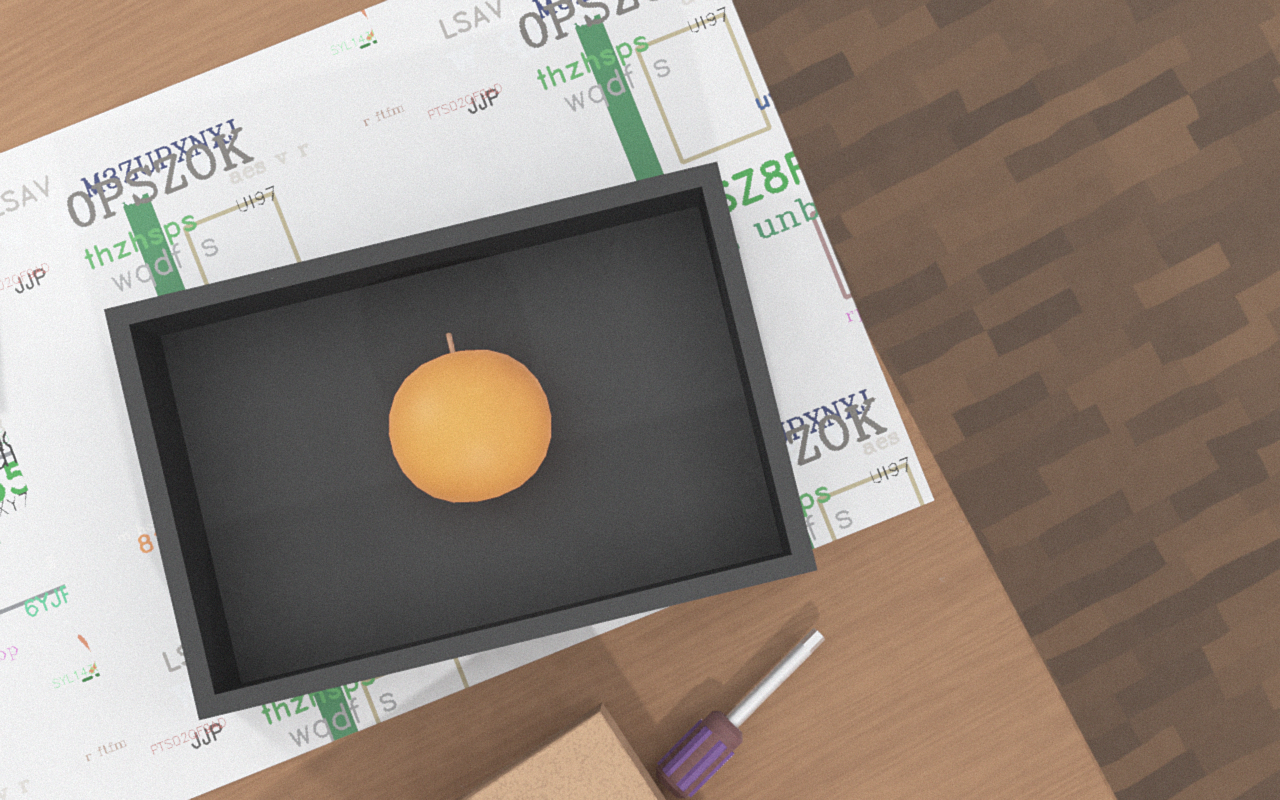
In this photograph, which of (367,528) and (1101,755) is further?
(1101,755)

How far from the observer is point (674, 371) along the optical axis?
1.164m

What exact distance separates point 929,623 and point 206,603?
359 millimetres

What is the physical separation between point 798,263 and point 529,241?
13.8 cm

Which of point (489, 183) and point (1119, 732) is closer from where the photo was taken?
point (489, 183)

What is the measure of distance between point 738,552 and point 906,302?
0.906 m

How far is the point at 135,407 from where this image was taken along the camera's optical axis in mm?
1092

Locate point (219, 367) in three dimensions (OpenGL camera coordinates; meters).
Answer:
(-0.213, 0.016, -1.165)

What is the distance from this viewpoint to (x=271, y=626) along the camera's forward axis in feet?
3.801

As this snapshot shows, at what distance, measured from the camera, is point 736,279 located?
109.4 cm

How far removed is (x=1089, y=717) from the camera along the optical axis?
201.3 cm

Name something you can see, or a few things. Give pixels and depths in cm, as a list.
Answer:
- screwdriver (723, 729): 113.8 cm

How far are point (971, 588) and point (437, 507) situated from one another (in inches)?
10.73

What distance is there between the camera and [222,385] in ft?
3.821

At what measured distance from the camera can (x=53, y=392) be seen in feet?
3.830

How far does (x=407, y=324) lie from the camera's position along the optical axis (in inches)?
45.90

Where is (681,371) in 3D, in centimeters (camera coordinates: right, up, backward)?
(2.1, 1.4, -116.4)
